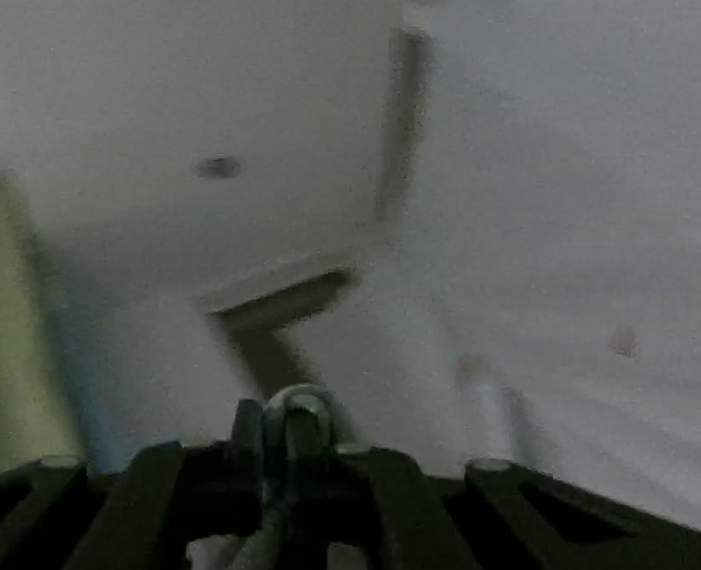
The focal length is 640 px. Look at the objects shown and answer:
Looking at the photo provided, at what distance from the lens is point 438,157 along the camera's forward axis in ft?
3.669

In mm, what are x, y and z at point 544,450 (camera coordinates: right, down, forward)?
(352, 296, 1084)

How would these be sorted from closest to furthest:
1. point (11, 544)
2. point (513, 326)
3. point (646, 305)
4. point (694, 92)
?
point (11, 544)
point (694, 92)
point (646, 305)
point (513, 326)

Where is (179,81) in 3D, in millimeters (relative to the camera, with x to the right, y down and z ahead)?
(-277, -333, 977)

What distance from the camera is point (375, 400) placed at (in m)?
1.238

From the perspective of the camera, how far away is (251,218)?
124.7cm

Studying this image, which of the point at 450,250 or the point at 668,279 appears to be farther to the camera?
the point at 450,250

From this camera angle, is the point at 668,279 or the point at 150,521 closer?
the point at 150,521

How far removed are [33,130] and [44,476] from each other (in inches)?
38.77

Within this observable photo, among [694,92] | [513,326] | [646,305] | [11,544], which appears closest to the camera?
[11,544]

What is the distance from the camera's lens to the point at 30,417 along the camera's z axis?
77.6 centimetres

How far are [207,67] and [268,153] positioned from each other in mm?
226

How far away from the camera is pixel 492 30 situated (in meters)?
0.882

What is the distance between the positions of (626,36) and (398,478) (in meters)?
0.755

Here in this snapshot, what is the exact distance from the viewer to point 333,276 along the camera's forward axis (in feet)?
4.669

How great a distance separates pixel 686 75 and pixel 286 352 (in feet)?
3.030

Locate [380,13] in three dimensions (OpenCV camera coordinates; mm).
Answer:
(62, -480, 1059)

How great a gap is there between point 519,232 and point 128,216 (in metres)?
0.686

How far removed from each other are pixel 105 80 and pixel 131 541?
987 mm

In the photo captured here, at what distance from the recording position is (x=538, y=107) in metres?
0.861

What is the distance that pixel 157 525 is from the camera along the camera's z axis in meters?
0.071

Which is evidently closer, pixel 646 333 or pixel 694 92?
pixel 694 92

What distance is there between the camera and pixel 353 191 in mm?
1320
